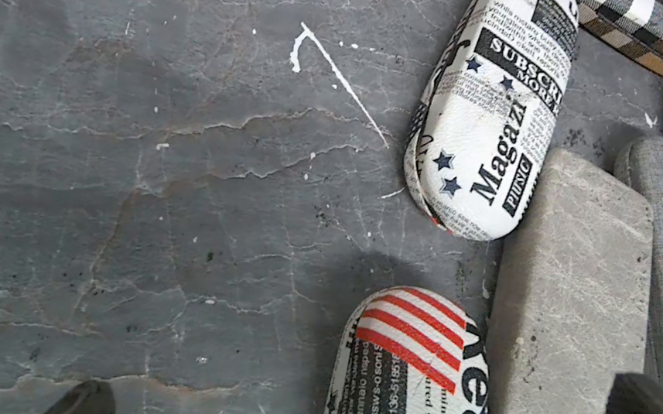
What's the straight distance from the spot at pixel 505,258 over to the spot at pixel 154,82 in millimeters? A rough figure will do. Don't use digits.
one hundred seventy-six millimetres
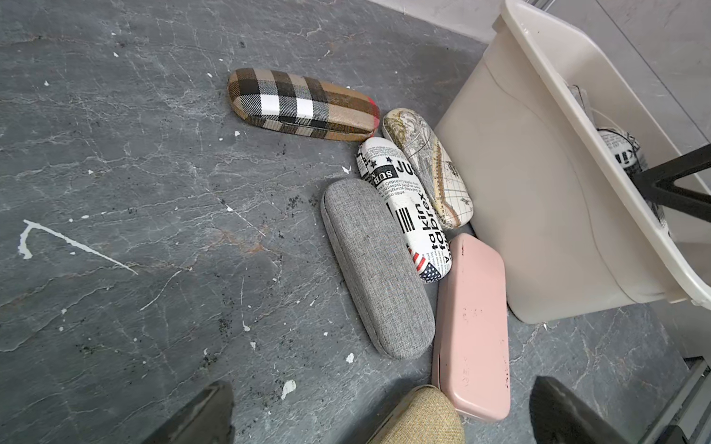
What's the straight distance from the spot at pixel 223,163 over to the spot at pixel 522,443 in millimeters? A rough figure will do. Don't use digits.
three hundred seventy millimetres
